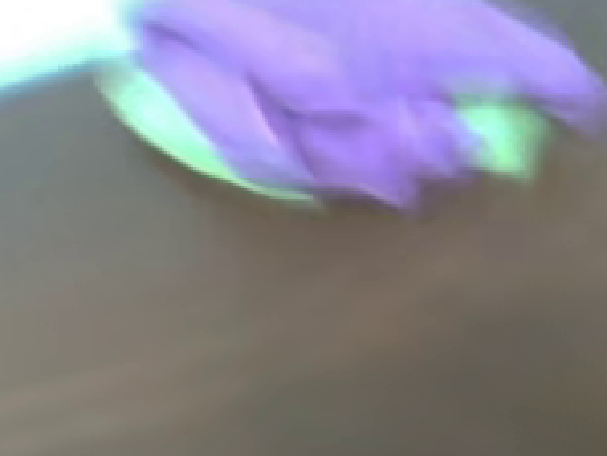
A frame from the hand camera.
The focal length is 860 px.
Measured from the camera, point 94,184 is 19.0 inches away.
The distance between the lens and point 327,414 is 13.1 inches.
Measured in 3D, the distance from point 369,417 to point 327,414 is 0.6 inches.
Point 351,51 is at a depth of 16.4 inches.
